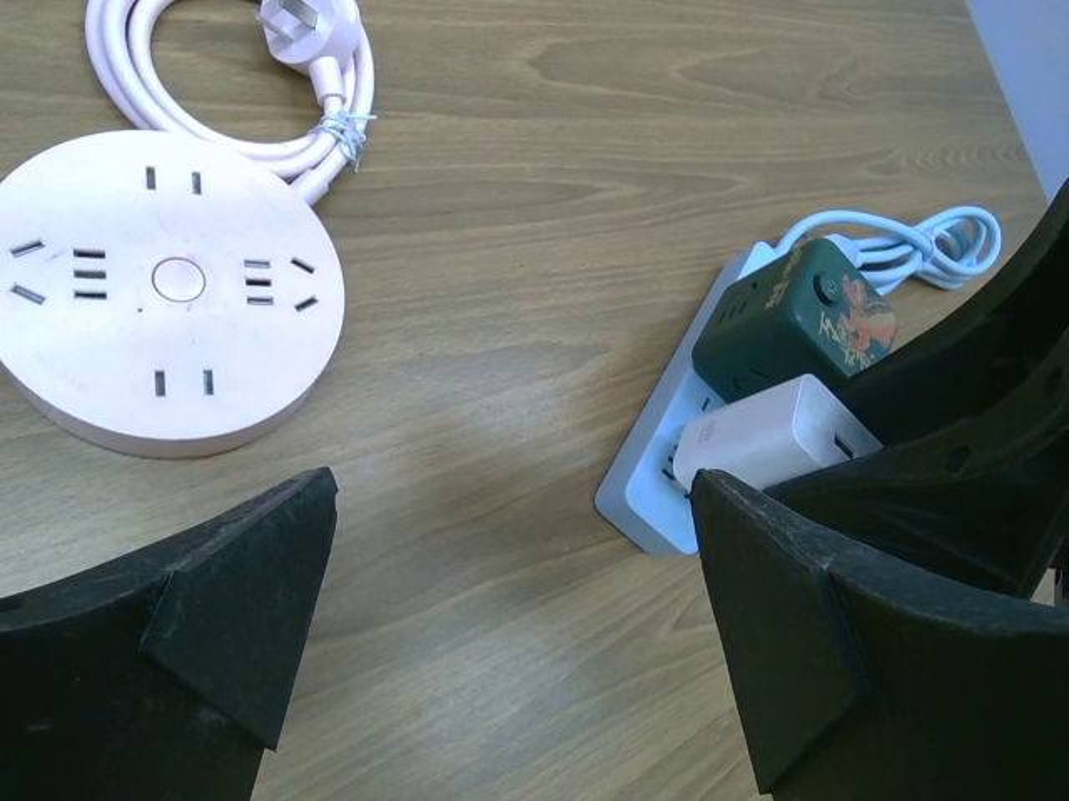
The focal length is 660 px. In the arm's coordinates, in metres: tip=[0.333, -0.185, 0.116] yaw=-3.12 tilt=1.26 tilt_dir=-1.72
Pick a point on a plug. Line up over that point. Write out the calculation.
Plug: at (772, 438)
Spot straight below the gripper: (388, 537)
Gap right in the picture: about 0.100 m
Gap up in the picture: about 0.028 m
Picture right, in the arm's axes = (cos(yaw), sin(yaw)) = (cos(-3.12), sin(-3.12)) = (-1.000, -0.022)
Picture up, in the arm's axes = (-sin(yaw), cos(yaw)) = (0.022, -1.000)
Move = gap right * picture right + gap up * picture up = 0.100 * (-1.000, -0.022) + 0.028 * (0.022, -1.000) = (-0.099, -0.030) m
Goal = tip + move = (0.333, -0.185) + (-0.099, -0.030) = (0.234, -0.215) m
Distance to move = sqrt((-0.099)^2 + (-0.030)^2) = 0.103 m
Lined up before moving (within 0.02 m)? 0.103 >= 0.02, so no
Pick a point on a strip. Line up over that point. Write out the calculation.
Strip: at (643, 494)
Spot straight below the gripper: (388, 537)
Gap right in the picture: about 0.095 m
Gap up in the picture: about 0.020 m
Picture right, in the arm's axes = (cos(yaw), sin(yaw)) = (cos(-3.12), sin(-3.12)) = (-1.000, -0.022)
Picture up, in the arm's axes = (-sin(yaw), cos(yaw)) = (0.022, -1.000)
Move = gap right * picture right + gap up * picture up = 0.095 * (-1.000, -0.022) + 0.020 * (0.022, -1.000) = (-0.095, -0.022) m
Goal = tip + move = (0.333, -0.185) + (-0.095, -0.022) = (0.238, -0.207) m
Distance to move = sqrt((-0.095)^2 + (-0.022)^2) = 0.098 m
Lined up before moving (within 0.02 m)? 0.098 >= 0.02, so no
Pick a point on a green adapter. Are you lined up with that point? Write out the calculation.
Green adapter: at (799, 317)
Spot straight below the gripper: (388, 537)
Gap right in the picture: about 0.128 m
Gap up in the picture: about 0.080 m
Picture right, in the arm's axes = (cos(yaw), sin(yaw)) = (cos(-3.12), sin(-3.12)) = (-1.000, -0.022)
Picture up, in the arm's axes = (-sin(yaw), cos(yaw)) = (0.022, -1.000)
Move = gap right * picture right + gap up * picture up = 0.128 * (-1.000, -0.022) + 0.080 * (0.022, -1.000) = (-0.126, -0.083) m
Goal = tip + move = (0.333, -0.185) + (-0.126, -0.083) = (0.207, -0.268) m
Distance to move = sqrt((-0.126)^2 + (-0.083)^2) = 0.151 m
Lined up (within 0.02 m)? 0.151 >= 0.02, so no
